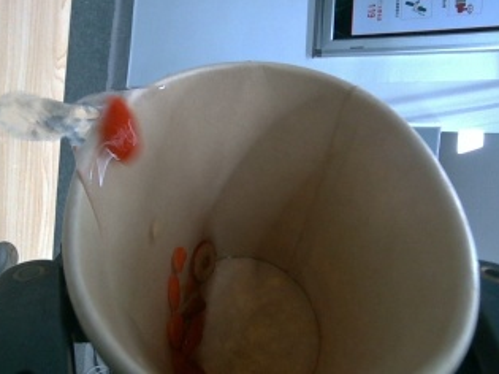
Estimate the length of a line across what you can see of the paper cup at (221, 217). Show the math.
Actual size ≈ 7.9 cm
Edge pixels: (65, 217), (466, 217)
Apparent size = 466 − 65 = 401 px
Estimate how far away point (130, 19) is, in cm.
160.0
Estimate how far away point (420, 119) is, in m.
1.74
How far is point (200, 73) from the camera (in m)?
0.09
